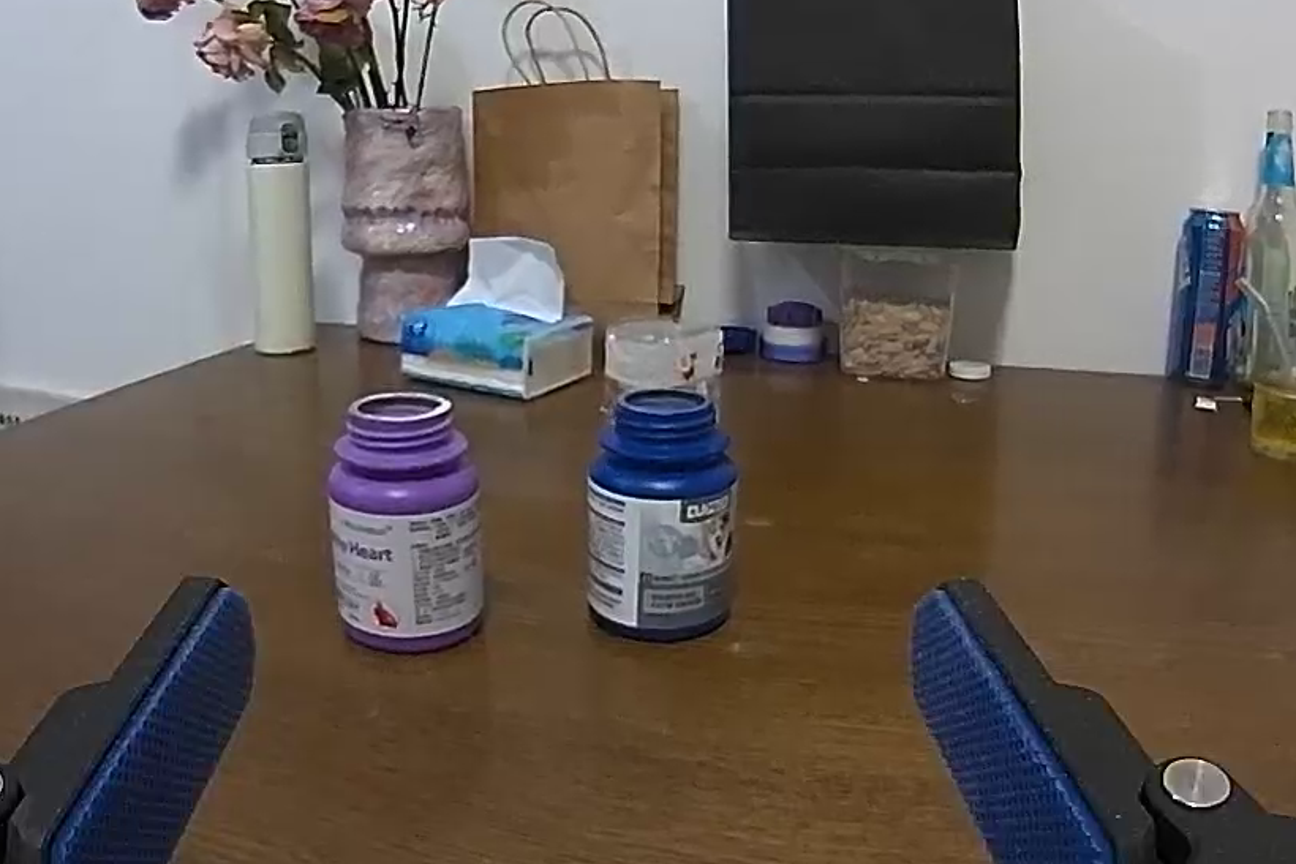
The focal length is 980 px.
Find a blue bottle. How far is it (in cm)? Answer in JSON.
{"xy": [663, 515], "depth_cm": 38.3}
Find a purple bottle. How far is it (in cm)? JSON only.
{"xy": [408, 520], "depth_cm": 37.0}
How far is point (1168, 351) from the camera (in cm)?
82.5
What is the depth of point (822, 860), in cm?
25.5
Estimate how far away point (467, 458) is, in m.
0.386
